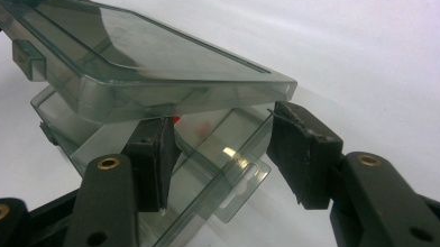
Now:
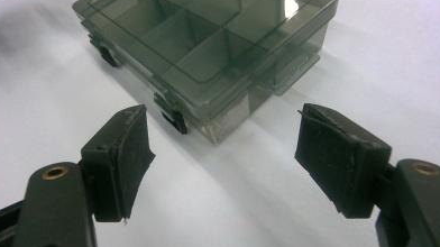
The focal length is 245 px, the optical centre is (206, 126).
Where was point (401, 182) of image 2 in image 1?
on the gripper
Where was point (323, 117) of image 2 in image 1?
on the gripper
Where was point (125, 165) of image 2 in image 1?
on the gripper
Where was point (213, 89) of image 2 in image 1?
[150, 226]
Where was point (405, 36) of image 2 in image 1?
[370, 116]
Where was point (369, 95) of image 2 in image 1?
hidden
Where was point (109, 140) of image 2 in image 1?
on the gripper
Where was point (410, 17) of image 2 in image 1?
[374, 91]
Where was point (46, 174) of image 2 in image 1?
on the gripper
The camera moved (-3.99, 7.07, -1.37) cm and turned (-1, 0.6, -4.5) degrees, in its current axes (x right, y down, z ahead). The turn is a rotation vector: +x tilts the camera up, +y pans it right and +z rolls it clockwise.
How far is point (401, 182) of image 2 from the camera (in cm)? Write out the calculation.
In image 1: it moves with the camera, so can't triangulate
Depth by eye ~ 6.4 cm
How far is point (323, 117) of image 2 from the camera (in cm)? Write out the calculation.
In image 1: it moves with the camera, so can't triangulate
Depth by eye ~ 8.8 cm
